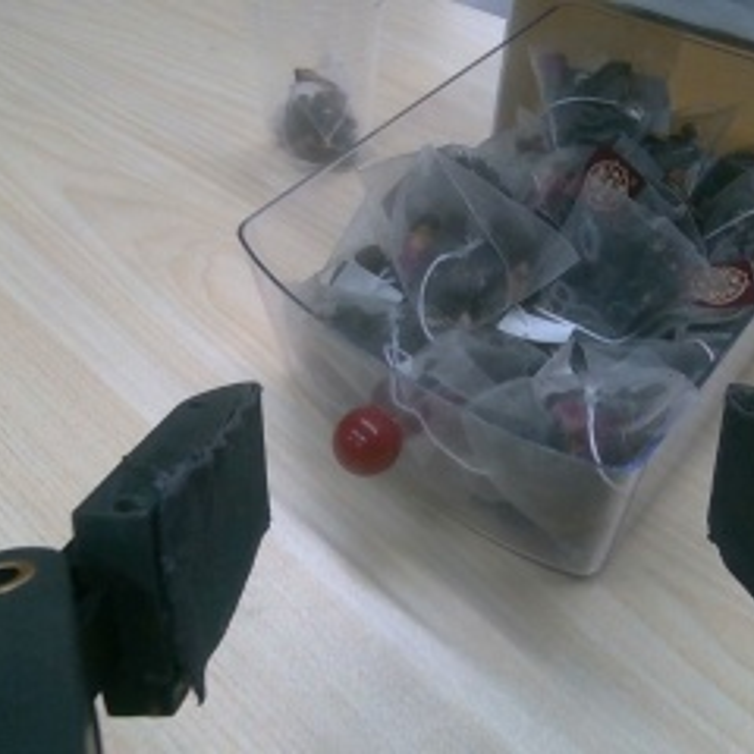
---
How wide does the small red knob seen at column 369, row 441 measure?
1.7 cm
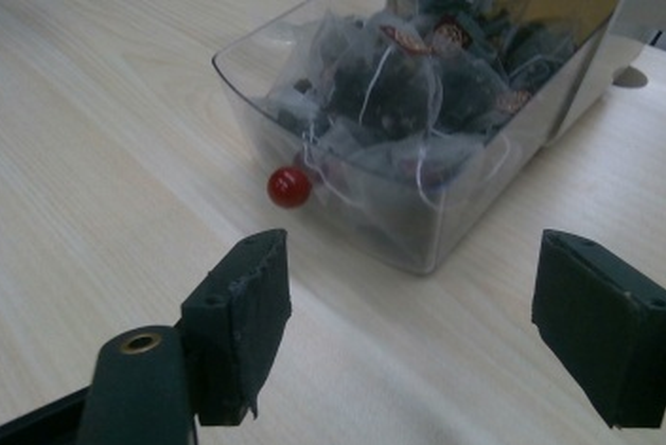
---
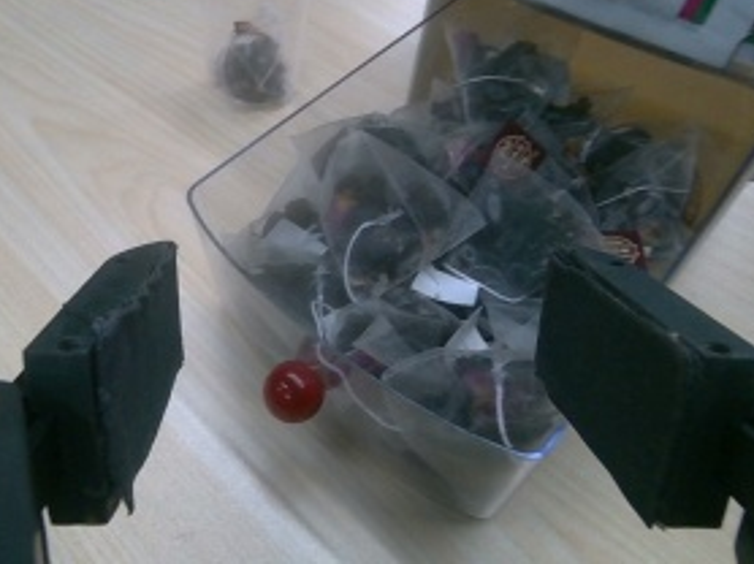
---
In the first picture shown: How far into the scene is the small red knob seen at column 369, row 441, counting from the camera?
It's about 16.8 cm away.
